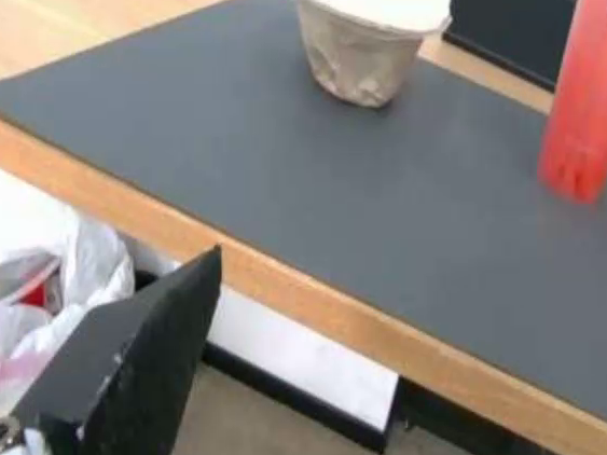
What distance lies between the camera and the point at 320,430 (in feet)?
4.120

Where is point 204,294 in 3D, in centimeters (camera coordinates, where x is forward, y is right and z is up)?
(12.4, -2.2, -1.2)

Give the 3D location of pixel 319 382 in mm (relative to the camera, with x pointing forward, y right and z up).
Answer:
(1240, 40, -274)

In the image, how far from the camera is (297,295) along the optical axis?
11.33 inches

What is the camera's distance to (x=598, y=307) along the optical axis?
1.018ft

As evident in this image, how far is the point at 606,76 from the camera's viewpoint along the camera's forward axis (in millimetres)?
372

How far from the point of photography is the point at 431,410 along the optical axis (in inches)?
51.20

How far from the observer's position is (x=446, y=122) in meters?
0.476

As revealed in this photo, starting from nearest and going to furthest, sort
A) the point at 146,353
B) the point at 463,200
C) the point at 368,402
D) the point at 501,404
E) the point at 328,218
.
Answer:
the point at 146,353, the point at 501,404, the point at 328,218, the point at 463,200, the point at 368,402

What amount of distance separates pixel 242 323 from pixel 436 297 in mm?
1007

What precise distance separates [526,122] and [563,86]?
0.451 feet

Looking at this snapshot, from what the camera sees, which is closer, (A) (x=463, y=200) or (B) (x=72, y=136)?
(B) (x=72, y=136)

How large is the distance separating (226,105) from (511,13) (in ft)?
1.403

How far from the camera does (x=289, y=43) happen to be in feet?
1.739

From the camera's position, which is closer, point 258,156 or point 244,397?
point 258,156

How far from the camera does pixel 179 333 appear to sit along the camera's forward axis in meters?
0.113

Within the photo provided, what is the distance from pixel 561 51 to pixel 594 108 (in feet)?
0.952

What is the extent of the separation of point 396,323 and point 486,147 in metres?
0.238

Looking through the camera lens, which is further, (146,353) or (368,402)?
(368,402)

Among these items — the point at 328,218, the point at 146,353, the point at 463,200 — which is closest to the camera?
the point at 146,353

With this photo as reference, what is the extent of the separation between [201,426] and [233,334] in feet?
0.568

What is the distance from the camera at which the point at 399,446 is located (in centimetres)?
126.0

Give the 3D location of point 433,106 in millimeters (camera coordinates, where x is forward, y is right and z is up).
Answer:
(502, 125, 87)
